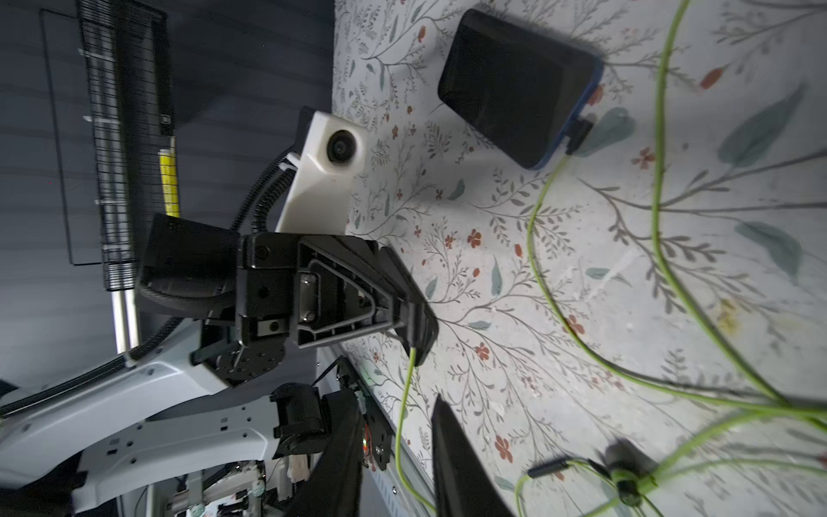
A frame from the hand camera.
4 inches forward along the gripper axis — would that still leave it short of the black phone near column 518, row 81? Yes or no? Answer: yes
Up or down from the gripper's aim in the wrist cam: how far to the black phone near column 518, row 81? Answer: up 3.9 inches
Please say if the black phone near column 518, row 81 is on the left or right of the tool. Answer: right
